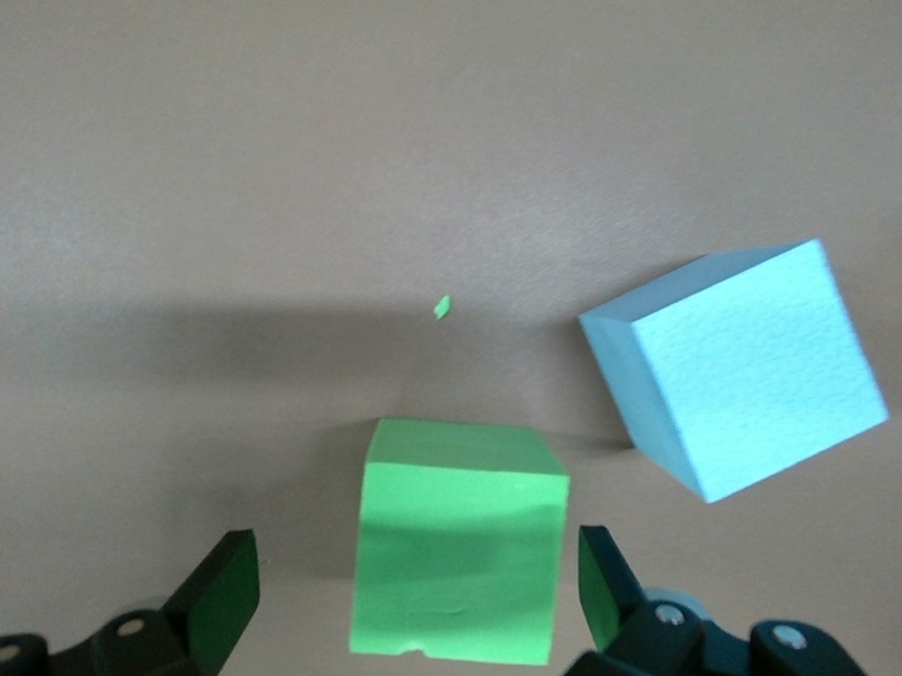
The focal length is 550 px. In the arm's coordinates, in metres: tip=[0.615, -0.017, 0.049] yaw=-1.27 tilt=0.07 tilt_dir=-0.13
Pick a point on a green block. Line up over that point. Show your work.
Green block: pixel (460, 556)
Where the gripper would land: (418, 538)
Offset right in the picture ≈ 0.013 m
Offset up in the picture ≈ -0.003 m
Picture right, in the arm's axes = (cos(yaw), sin(yaw)) = (cos(-1.27), sin(-1.27)) = (0.296, -0.955)
Picture up, in the arm's axes = (-sin(yaw), cos(yaw)) = (0.955, 0.296)
Move = offset right · picture right + offset up · picture up = 0.013 · (0.296, -0.955) + (-0.003) · (0.955, 0.296) = (0.001, -0.013) m
Target = tip + move = (0.615, -0.017) + (0.001, -0.013) = (0.616, -0.030) m
Distance to move = √(0.001² + (-0.013)²) = 0.013 m
Lined up before moving (within 0.02 m)? 0.013 < 0.02, so yes
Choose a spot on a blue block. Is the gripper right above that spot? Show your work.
Blue block: pixel (734, 368)
Where the gripper would land: (418, 538)
Offset right in the picture ≈ 0.092 m
Offset up in the picture ≈ 0.051 m
Picture right, in the arm's axes = (cos(yaw), sin(yaw)) = (cos(-1.27), sin(-1.27)) = (0.296, -0.955)
Picture up, in the arm's axes = (-sin(yaw), cos(yaw)) = (0.955, 0.296)
Move = offset right · picture right + offset up · picture up = 0.092 · (0.296, -0.955) + 0.051 · (0.955, 0.296) = (0.076, -0.073) m
Target = tip + move = (0.615, -0.017) + (0.076, -0.073) = (0.691, -0.090) m
Distance to move = √(0.076² + (-0.073)²) = 0.105 m
Lined up (within 0.02 m)? 0.105 ≥ 0.02, so no
